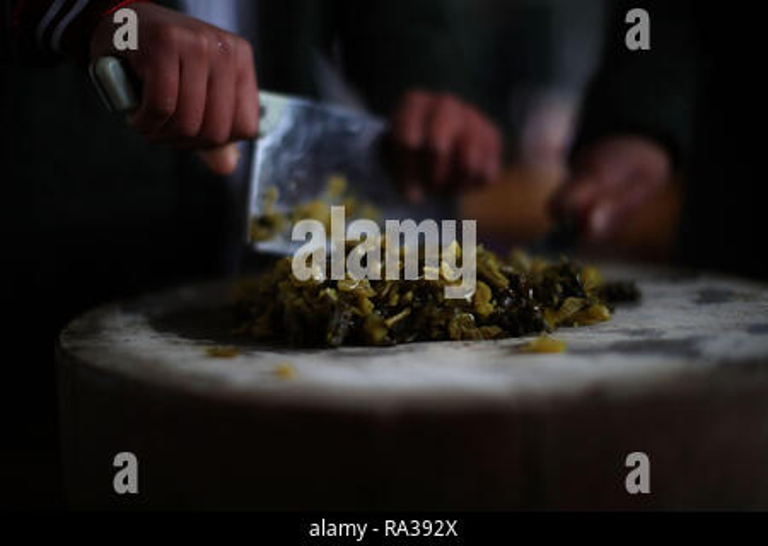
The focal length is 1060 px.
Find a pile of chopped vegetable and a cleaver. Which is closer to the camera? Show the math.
Pile of chopped vegetable: at (425, 306), depth ≈ 64.2 cm
Cleaver: at (296, 156), depth ≈ 79.4 cm
Compare the depths: 64.2 < 79.4
Answer: pile of chopped vegetable
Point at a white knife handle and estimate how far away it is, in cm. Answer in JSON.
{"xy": [130, 98], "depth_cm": 63.5}
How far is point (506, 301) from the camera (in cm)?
65.9
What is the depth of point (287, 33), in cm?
105.8
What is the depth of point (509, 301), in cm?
66.0
